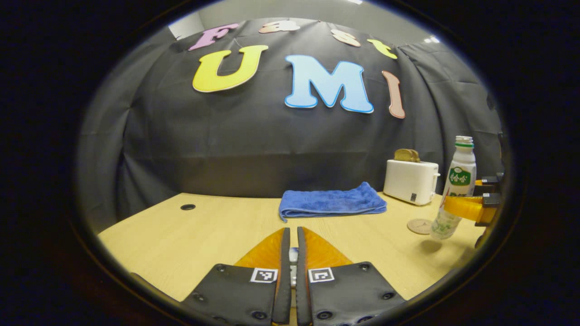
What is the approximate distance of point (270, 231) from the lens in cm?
32.2

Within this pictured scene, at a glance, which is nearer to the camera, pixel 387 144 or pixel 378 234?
pixel 378 234

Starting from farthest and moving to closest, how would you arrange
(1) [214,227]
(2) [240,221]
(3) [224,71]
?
1. (3) [224,71]
2. (2) [240,221]
3. (1) [214,227]

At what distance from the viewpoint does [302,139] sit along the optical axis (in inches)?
20.28

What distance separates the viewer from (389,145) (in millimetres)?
549

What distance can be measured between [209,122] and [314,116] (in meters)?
0.40

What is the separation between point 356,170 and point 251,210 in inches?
17.26

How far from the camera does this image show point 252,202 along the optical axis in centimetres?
51.2

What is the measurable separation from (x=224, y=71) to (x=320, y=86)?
0.43 metres

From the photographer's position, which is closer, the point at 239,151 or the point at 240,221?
the point at 240,221

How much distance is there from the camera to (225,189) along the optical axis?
1.766ft

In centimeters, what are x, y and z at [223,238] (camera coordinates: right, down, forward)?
(-15.6, 18.9, 27.1)

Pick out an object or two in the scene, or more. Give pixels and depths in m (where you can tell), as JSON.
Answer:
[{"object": "bottle", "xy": [457, 185]}, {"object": "folded blue towel", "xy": [333, 204], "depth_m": 0.414}, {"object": "round coaster", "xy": [419, 226]}, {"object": "wooden table", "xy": [190, 235], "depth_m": 0.252}]

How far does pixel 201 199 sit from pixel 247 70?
0.64 metres

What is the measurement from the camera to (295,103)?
495 millimetres

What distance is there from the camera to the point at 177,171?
489 millimetres

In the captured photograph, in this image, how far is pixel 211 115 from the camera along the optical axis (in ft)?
1.53

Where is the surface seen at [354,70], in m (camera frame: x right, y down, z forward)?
(0.305, -0.521, 0.496)
